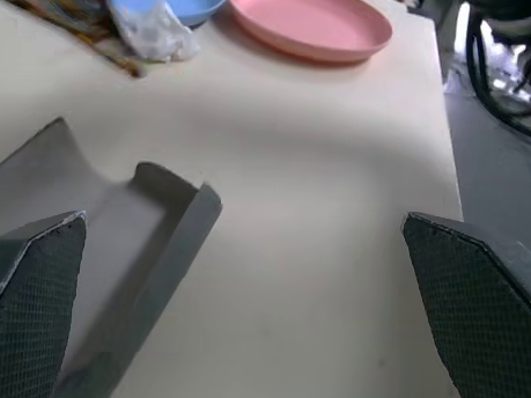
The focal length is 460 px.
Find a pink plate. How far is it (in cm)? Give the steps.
Location: (309, 20)
Edges: (231, 0), (389, 39)
Span in pixels = sqrt((389 - 231)**2 + (39 - 0)**2) = 163 px
Physical span ~ 19.0 cm
Depth = focal length * physical span / span in pixels = 460 * 19.0 / 163 = 53.6 cm
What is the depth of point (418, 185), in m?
0.349
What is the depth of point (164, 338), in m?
0.222
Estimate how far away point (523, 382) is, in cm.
6.4
